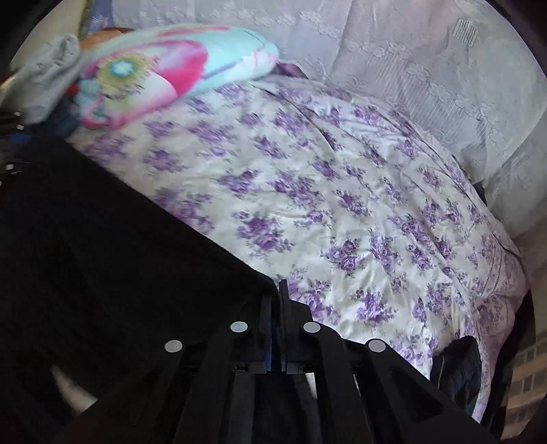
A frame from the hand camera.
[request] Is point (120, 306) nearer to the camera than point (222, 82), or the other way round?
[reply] Point (120, 306).
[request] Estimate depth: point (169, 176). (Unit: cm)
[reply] 22.6 centimeters.
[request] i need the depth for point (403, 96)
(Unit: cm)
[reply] 30.8 centimeters.
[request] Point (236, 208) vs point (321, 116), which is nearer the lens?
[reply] Point (236, 208).
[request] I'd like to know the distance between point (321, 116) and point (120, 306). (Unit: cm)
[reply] 42.3 centimeters.
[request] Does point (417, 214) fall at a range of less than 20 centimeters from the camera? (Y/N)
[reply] N.
